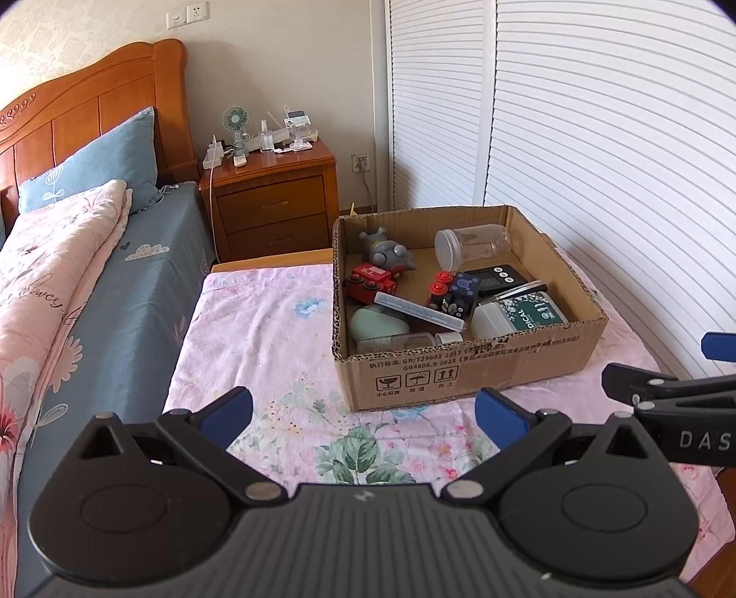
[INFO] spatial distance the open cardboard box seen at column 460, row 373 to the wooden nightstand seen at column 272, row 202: 102.7 centimetres
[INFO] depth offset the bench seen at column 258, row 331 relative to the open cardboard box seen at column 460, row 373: 11.1 centimetres
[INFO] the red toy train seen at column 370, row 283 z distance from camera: 36.0 centimetres
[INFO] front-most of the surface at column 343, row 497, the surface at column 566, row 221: the surface at column 343, row 497
